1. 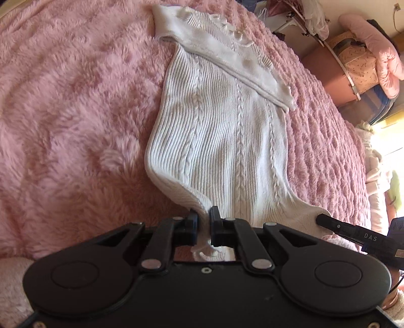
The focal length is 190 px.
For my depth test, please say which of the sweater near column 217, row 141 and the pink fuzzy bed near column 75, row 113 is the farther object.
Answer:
the sweater
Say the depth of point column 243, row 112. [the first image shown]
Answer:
12.8 in
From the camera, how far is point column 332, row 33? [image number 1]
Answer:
48.2 in
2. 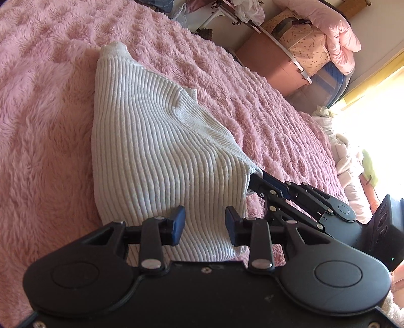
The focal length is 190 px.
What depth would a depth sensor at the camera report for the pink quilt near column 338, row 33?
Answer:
31.1 in
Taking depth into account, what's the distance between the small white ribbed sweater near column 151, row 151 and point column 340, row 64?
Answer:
61.5 in
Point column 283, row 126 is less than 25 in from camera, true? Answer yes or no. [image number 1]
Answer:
yes
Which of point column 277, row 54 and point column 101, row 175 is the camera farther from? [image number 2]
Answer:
point column 277, row 54
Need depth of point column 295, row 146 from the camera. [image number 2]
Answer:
24.3 in
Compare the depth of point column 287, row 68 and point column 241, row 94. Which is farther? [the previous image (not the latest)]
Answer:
point column 287, row 68
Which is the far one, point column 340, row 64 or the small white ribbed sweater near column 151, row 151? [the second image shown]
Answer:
point column 340, row 64
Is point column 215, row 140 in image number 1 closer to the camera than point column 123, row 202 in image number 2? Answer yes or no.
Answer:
no
